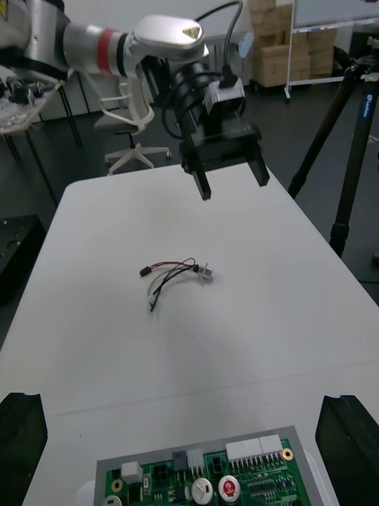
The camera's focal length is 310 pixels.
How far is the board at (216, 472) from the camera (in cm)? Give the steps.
True span ≈ 17.1 cm
Edges: (106, 472), (299, 472)
Span in pixels = 299 − 106 = 193 px
Depth = focal length × true span / span in pixels = 310 × 17.1 / 193 = 27.5 cm
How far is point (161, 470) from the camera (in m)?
0.273
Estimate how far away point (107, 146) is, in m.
3.434
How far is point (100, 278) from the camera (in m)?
0.725
